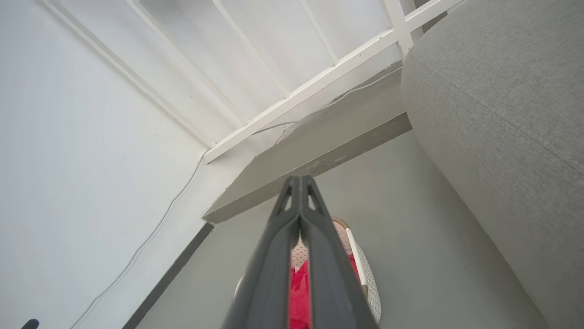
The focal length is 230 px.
From the viewpoint of this shot, is the surface at (291, 20) under 500 millimetres away?

No.

Between the surface at (196, 150) and the surface at (369, 74), what's the distance (millimeters)? A rough figure will do.

774

In this picture, how far from the camera is the surface at (340, 114) (millimeters)? A rough figure will do.

856

Tell me which of the surface at (289, 129) and the surface at (503, 174) is more distant from the lens.

surface at (289, 129)

distance from camera to the surface at (481, 140) (millimeters)? A rough figure will do.

236

Tell me how far into the scene the surface at (369, 74) sits, measured from the camera. (Unit: millimeters) A rough figure will do.

902

What's the camera depth reading for the surface at (196, 150) (millimeters)? A rough figure will do.

926

